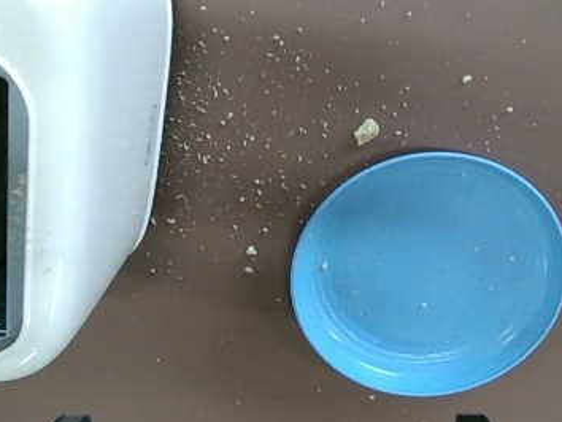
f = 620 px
depth of point (542,267)	17.2 inches
sensor-to-point (211,349) distance	19.4 inches
depth at point (146,410)	20.5 inches
range point (211,349) to point (542,267)	10.2 inches
